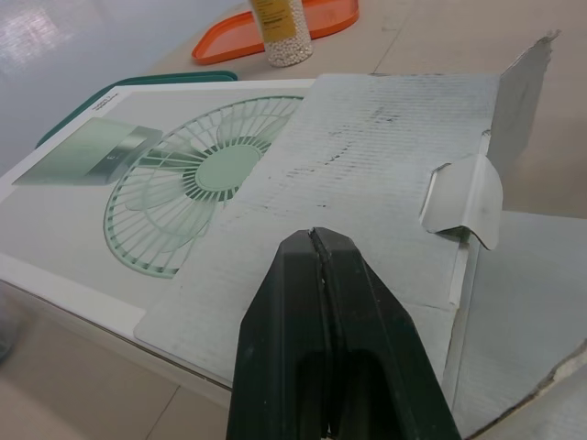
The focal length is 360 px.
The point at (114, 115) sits 0.23 metres from the camera.
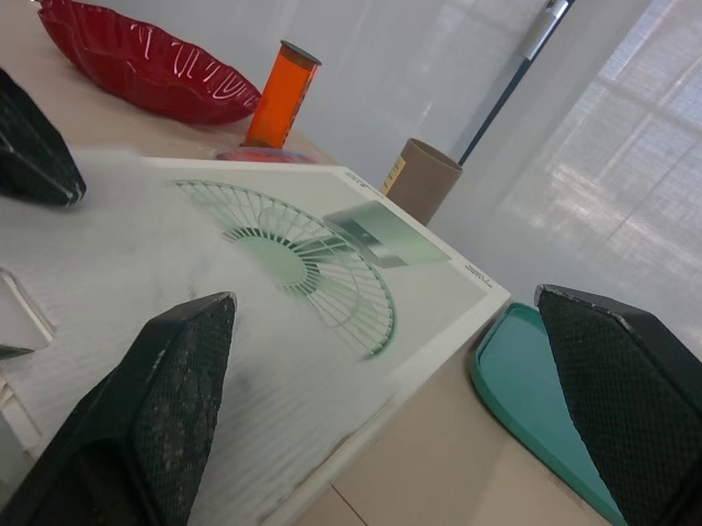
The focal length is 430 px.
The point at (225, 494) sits 0.08 metres from the camera.
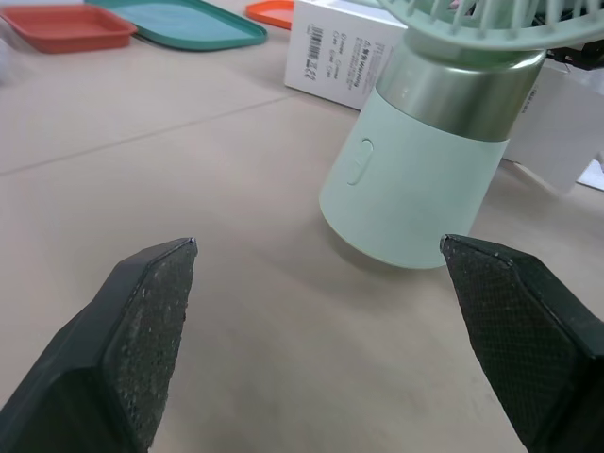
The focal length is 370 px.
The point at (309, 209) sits 0.25 metres from the camera.
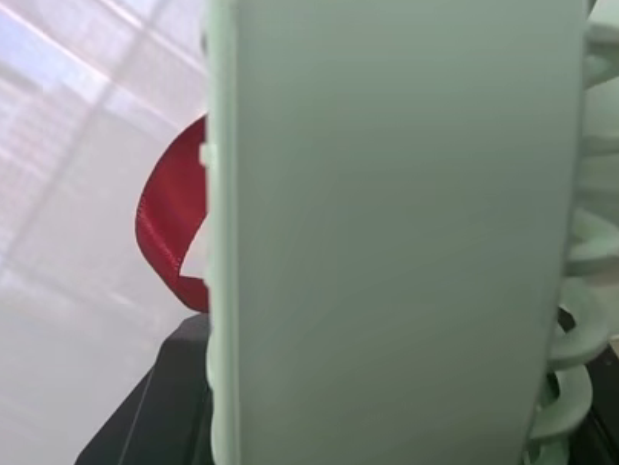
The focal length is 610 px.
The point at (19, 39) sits 0.61 metres from the camera.
